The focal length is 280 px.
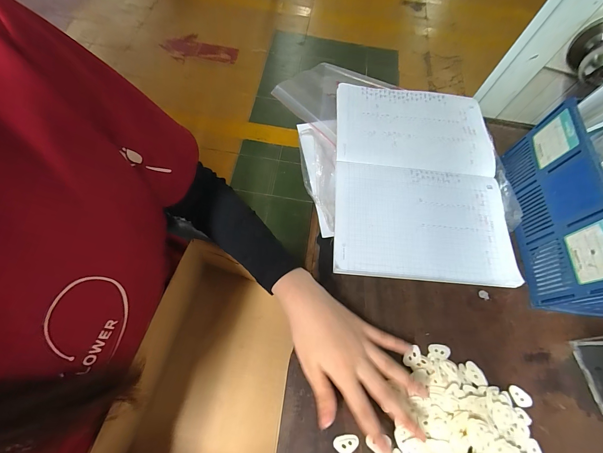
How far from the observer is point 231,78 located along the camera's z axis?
141.2 centimetres

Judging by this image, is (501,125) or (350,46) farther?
(350,46)

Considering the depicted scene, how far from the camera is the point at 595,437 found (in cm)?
30.3

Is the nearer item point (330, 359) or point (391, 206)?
point (330, 359)

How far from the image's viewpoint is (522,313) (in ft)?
1.174

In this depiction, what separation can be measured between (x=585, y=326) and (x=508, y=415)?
0.537 feet

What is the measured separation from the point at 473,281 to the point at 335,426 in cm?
24.7

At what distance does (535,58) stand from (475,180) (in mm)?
216

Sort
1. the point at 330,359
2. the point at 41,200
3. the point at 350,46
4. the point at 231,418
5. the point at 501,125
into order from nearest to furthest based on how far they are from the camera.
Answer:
the point at 41,200 → the point at 330,359 → the point at 231,418 → the point at 501,125 → the point at 350,46

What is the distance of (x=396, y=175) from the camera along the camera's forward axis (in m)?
0.411

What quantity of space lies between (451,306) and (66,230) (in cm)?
41.0

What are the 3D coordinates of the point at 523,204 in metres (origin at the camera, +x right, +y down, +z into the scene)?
(0.309, -0.031, 0.382)

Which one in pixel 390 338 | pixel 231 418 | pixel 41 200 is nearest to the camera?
pixel 41 200

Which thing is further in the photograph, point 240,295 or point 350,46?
point 350,46

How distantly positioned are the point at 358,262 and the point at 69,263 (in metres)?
0.295

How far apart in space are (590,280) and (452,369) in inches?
6.84

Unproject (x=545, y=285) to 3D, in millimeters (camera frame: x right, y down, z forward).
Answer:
(306, 74, 345)

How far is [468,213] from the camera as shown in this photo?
396 mm

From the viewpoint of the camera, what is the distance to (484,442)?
0.286 m

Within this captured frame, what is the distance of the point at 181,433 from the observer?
0.400 m

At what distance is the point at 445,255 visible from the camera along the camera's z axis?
0.372 metres

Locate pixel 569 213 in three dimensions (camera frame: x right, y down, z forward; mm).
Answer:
(314, -15, 322)

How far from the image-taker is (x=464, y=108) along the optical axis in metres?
0.468
